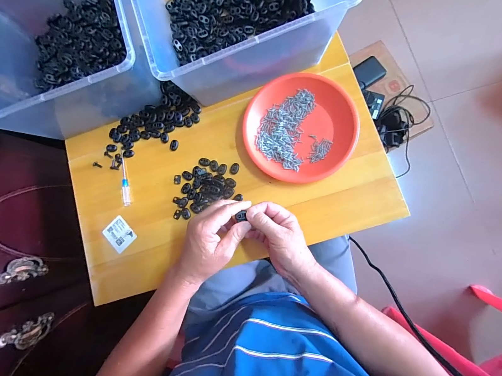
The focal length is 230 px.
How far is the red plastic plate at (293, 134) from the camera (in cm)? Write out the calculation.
Opposite edges: (242, 127), (359, 127)
Physical size parallel to the image plane ~ 21.1 cm
Size in the image = 359 - 242 = 117 px
Depth = focal length * physical size / size in the image = 230 * 21.1 / 117 = 41.5 cm
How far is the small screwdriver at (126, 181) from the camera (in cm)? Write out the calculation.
Opposite edges: (123, 157), (127, 206)
Physical size parallel to the image plane ~ 9.7 cm
Size in the image = sqrt((127 - 123)**2 + (206 - 157)**2) = 49 px
Depth = focal length * physical size / size in the image = 230 * 9.7 / 49 = 45.5 cm
